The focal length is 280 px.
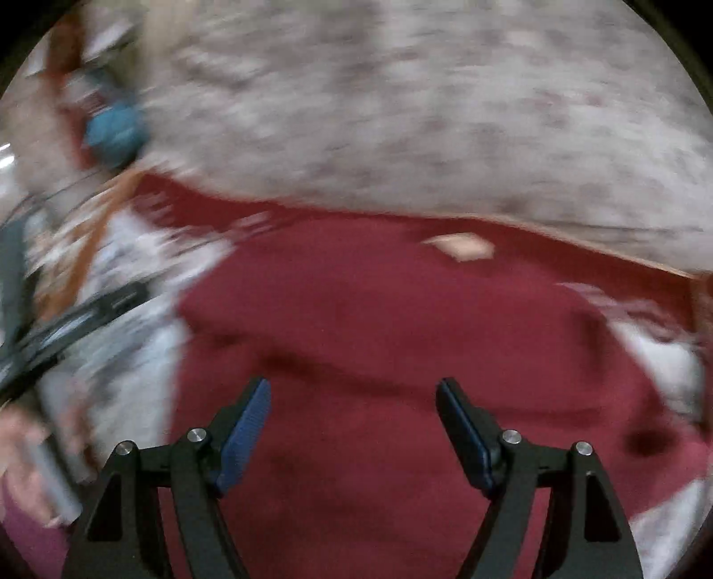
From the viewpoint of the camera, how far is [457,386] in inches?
3.81

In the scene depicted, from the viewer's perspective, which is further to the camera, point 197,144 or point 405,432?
point 197,144

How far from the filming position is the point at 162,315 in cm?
25.5

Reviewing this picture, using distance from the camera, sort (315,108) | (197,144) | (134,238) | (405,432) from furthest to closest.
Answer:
(197,144)
(134,238)
(315,108)
(405,432)

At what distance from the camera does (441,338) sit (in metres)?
0.185

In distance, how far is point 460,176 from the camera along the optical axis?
0.278 meters

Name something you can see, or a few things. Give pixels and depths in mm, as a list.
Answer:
- red garment (379, 338): 192 mm
- label (461, 246): 238 mm

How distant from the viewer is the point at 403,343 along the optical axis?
0.615 feet

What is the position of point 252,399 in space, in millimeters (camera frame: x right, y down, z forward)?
(-37, 34, 93)

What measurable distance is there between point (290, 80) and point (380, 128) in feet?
0.610

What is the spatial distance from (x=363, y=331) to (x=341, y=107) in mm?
299

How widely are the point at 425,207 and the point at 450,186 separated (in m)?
0.043

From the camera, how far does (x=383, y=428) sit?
14.5 cm

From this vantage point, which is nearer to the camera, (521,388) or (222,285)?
(521,388)

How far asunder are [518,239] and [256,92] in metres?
0.463

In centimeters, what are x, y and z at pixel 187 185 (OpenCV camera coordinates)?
(-31.7, -23.5, 42.1)

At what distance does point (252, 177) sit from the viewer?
15.59 inches

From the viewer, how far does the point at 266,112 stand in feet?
1.113
